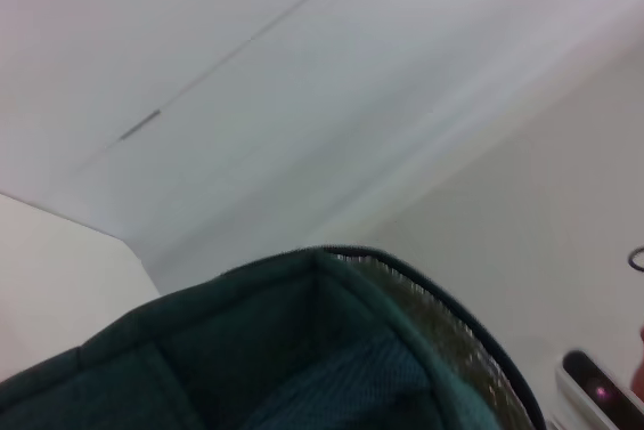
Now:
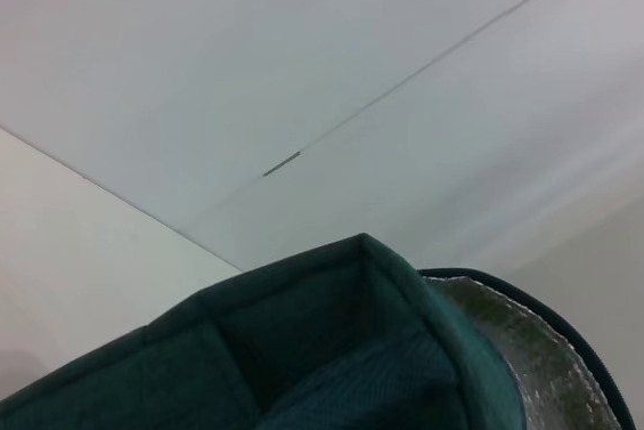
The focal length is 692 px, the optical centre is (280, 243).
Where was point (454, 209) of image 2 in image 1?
[335, 154]
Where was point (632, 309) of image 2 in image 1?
[514, 236]
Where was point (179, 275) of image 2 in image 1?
[33, 254]
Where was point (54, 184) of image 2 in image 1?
out of view
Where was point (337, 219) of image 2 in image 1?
[214, 175]
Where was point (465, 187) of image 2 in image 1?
[344, 132]
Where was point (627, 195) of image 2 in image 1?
[505, 126]
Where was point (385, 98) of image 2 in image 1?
[244, 48]
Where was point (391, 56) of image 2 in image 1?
[243, 3]
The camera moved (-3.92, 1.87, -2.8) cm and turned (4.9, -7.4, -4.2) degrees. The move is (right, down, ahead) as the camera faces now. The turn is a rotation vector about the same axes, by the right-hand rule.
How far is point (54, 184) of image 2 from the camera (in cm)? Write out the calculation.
Same point in image 1: out of view, so can't triangulate
Estimated depth: about 48.3 cm
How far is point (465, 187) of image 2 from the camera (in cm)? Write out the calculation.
Same point in image 1: (344, 132)
Lens distortion: small
Without the rotation = (344, 132) rotated by (-4.9, 7.4, 4.2) degrees = (441, 199)
Shift in x = 441 - 465 = -24 px
Pixels from centre = 441 - 280 = 161 px
Depth = (focal length * move right - pixels from centre * move ahead) / shift = (692 * (-3.92) - 161 * (-2.8)) / (-24) = (-2712.64 - (-450.8)) / (-24) = -2261.84 / (-24) = 94.2 cm
